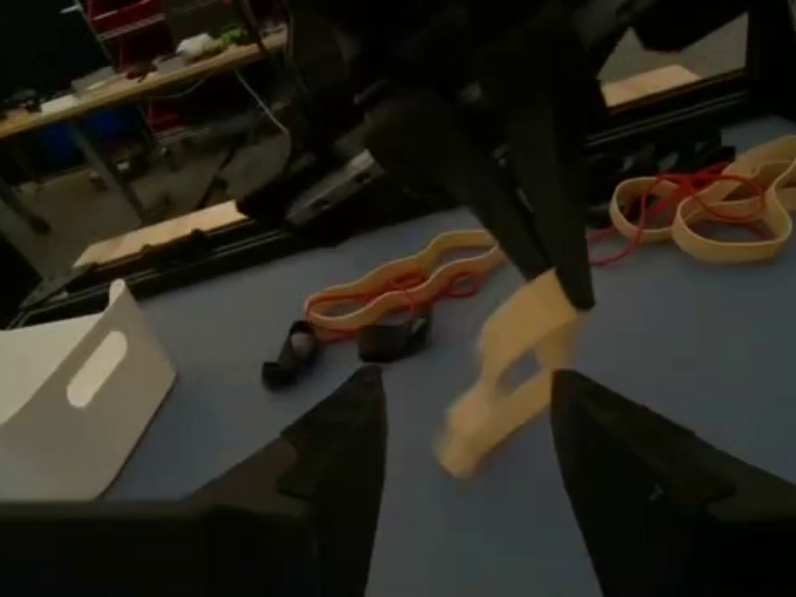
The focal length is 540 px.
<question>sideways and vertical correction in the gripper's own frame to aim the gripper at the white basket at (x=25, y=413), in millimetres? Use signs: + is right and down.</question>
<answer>[-227, 96]</answer>
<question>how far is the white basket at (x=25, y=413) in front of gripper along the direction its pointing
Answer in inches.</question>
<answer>5.8</answer>
